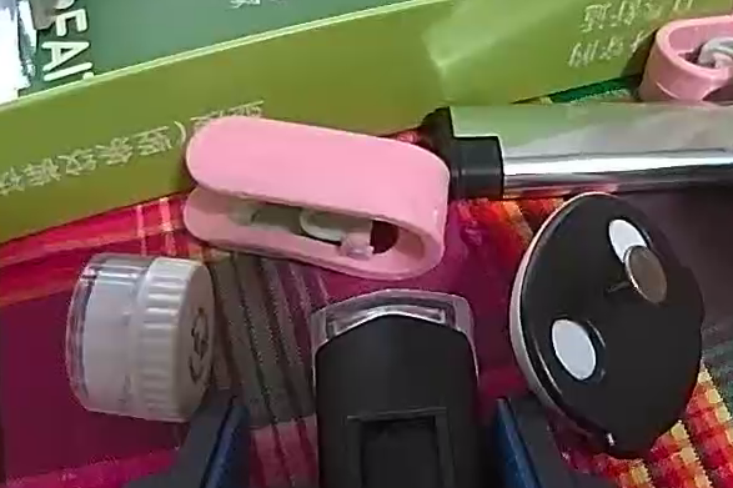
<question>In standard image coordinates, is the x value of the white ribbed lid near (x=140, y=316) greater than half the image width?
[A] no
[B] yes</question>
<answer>[A]</answer>
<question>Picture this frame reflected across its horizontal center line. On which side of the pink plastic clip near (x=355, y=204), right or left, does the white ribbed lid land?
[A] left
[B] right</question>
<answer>[A]</answer>
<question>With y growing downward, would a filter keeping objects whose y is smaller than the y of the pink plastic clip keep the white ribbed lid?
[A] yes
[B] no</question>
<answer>[B]</answer>
